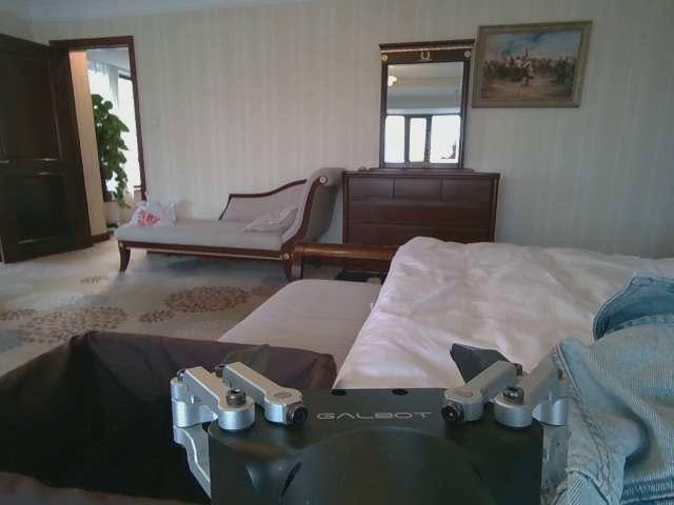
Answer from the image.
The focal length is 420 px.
the spot at 196,46 z-depth: 375 cm.
the spot at 196,46 to the spot at 48,422 straight line: 392 cm.
depth reading for the spot at 636,222: 330 cm.
